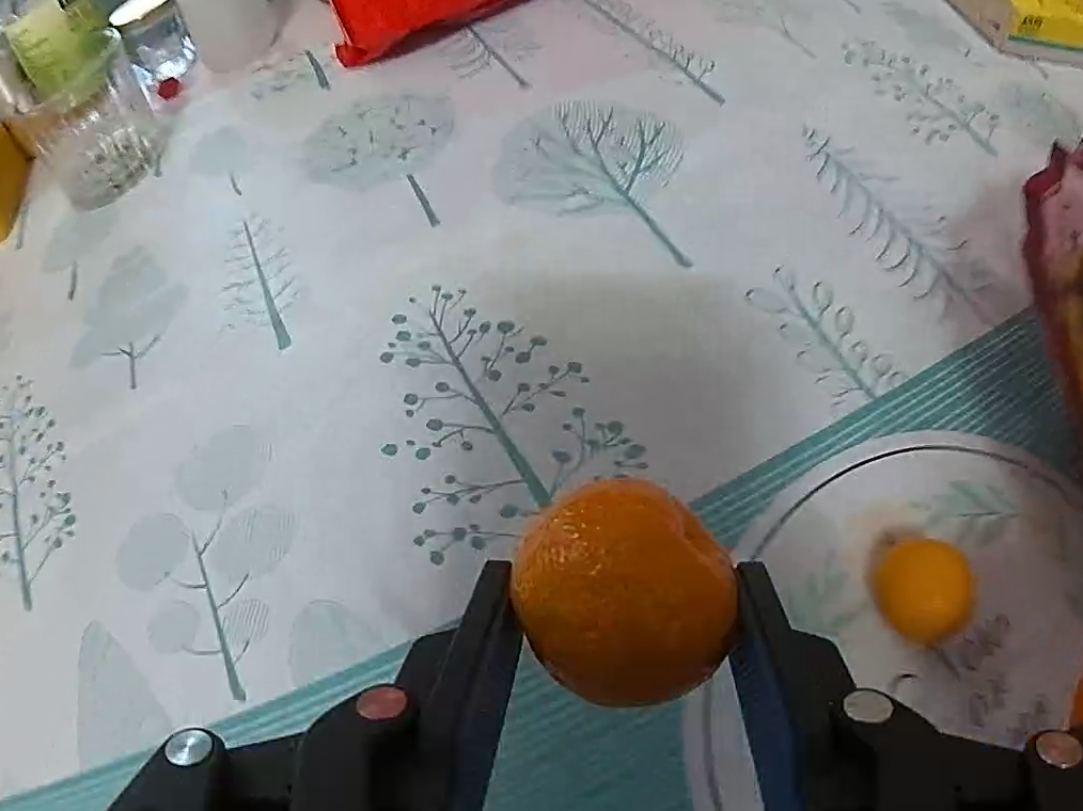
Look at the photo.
left or right: which way must the yellow tissue pack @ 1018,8 shift to be centred horizontally in the frame?
left
the move from the yellow tissue pack @ 1018,8 to the orange @ 620,586 in camera left/right, up/down, forward/back? I need it in inches. Count left and up and forward as positive.
11.8, -12.9, -9.9
Which direction, right or left, would a robot push the yellow tissue pack to get it to the tree-print cloth @ 691,220?
left
Answer farther or closer: relative to the camera, which way must the orange @ 620,586 move to reach the tree-print cloth @ 691,220?
farther
